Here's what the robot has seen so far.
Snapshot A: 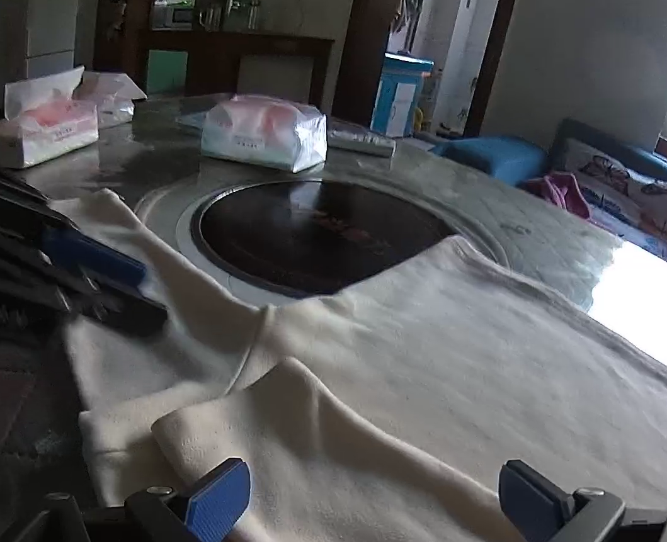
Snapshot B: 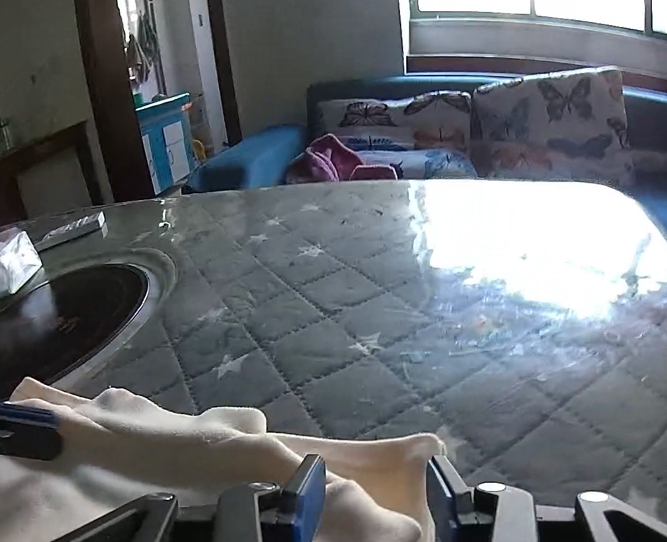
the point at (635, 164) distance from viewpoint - 63.5 inches
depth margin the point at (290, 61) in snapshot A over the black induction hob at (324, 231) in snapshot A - 84.1 inches
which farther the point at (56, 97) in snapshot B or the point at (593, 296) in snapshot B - the point at (56, 97) in snapshot B
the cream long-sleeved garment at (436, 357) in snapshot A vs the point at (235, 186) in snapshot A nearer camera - the cream long-sleeved garment at (436, 357) in snapshot A
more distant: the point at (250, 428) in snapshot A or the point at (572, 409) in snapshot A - the point at (572, 409) in snapshot A
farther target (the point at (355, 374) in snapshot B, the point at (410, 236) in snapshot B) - the point at (410, 236) in snapshot B
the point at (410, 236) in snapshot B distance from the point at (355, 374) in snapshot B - 8.0 inches
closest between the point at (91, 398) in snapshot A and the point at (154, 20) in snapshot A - the point at (91, 398) in snapshot A
